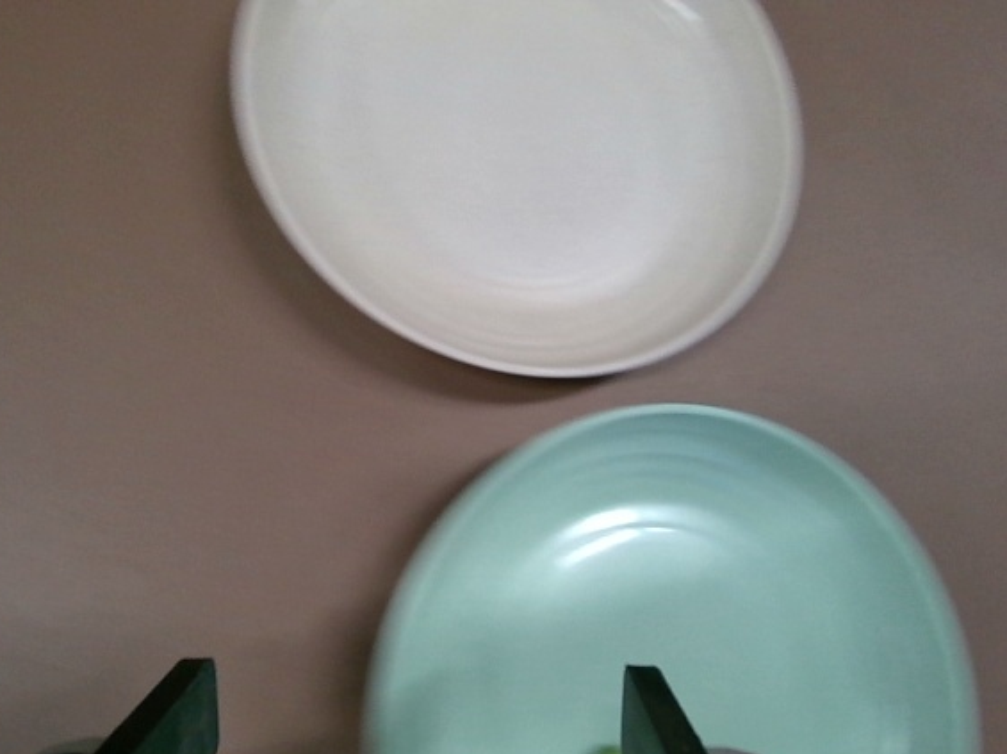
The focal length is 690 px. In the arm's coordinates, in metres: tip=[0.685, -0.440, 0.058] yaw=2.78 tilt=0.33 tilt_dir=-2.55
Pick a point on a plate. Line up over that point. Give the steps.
Plate: pixel (548, 188)
Going straight down, the gripper lands at: (403, 672)
Error right in the image ~ 0.056 m
Error up in the image ~ 0.169 m
Image right, in the arm's axes = (cos(yaw), sin(yaw)) = (cos(2.78), sin(2.78)) = (-0.935, 0.354)
Image up, in the arm's axes = (-sin(yaw), cos(yaw)) = (-0.354, -0.935)
Move = error right * image right + error up * image up = 0.056 * (-0.935, 0.354) + 0.169 * (-0.354, -0.935) = (-0.112, -0.138) m
Goal = tip + move = (0.685, -0.440) + (-0.112, -0.138) = (0.573, -0.578) m
Distance to move = sqrt((-0.112)**2 + (-0.138)**2) = 0.178 m
Lined up to begin with (within 0.02 m)? 0.178 >= 0.02, so no
